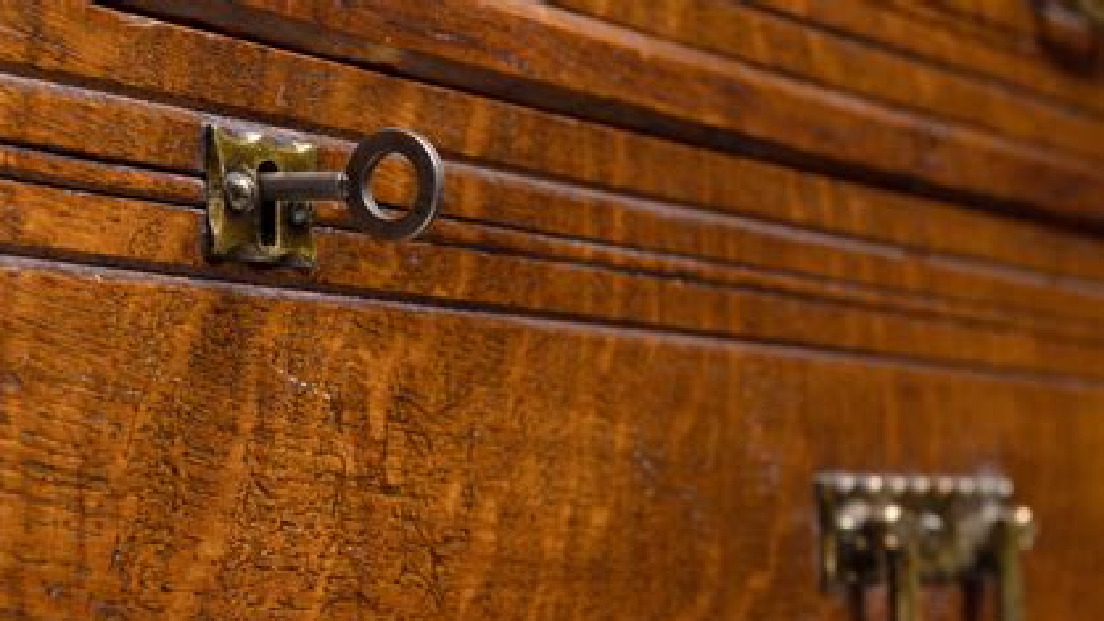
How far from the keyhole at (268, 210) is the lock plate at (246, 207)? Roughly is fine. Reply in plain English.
Somewhere around 1 cm.
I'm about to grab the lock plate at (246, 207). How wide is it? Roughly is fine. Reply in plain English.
About 3 cm.
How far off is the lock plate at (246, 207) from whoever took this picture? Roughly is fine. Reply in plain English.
73 cm, roughly.
